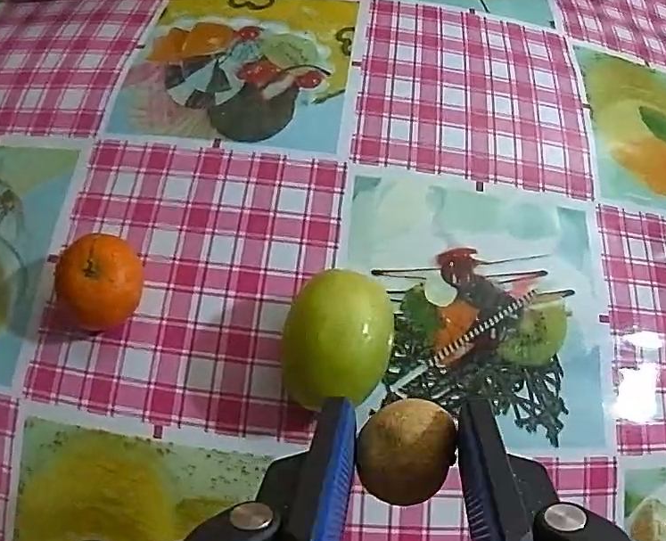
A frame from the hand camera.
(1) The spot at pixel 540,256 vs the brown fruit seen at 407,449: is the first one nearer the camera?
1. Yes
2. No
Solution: 2
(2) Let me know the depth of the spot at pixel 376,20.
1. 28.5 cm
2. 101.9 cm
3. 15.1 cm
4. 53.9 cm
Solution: 1
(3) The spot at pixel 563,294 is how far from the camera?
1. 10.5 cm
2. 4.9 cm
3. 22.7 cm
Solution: 3
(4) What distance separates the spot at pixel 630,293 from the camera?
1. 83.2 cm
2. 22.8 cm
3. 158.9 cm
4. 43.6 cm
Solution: 2
